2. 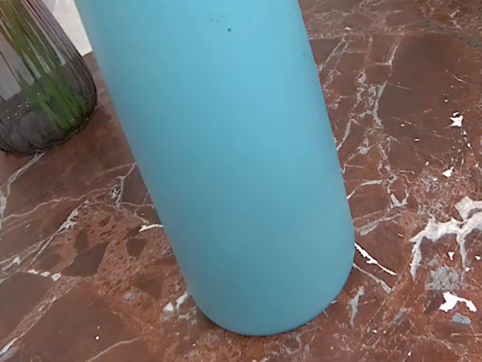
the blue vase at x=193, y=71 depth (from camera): 177 mm
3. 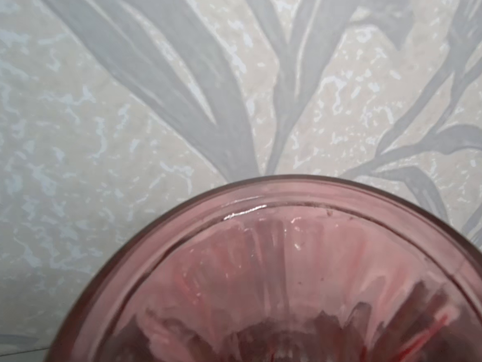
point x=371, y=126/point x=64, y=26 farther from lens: point x=371, y=126
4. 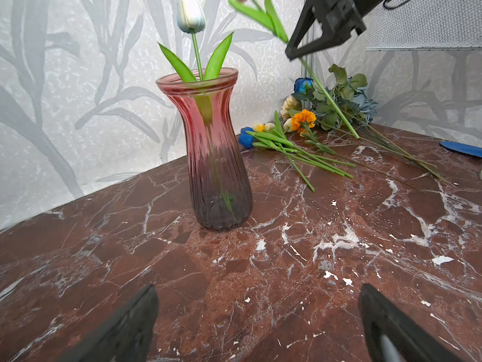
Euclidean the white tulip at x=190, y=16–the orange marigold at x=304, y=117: 409 mm
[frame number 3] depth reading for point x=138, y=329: 88 mm
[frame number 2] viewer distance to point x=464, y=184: 308 mm
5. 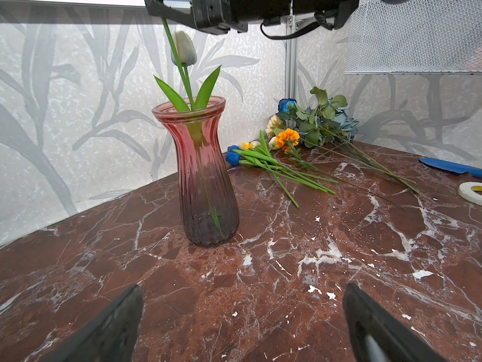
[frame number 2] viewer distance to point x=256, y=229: 225 mm
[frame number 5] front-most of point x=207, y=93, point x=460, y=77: point x=207, y=93
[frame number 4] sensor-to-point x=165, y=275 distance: 294 mm
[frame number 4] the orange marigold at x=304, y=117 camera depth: 579 mm
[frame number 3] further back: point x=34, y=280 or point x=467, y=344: point x=34, y=280
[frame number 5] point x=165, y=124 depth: 264 mm
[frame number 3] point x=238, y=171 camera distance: 246 mm
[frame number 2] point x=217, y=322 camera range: 280 mm
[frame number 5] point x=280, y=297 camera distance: 272 mm
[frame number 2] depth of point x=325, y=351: 261 mm
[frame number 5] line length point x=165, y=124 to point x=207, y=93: 78 mm
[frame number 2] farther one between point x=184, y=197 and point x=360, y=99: point x=360, y=99
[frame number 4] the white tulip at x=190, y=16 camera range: 255 mm
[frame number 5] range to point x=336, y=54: 686 mm
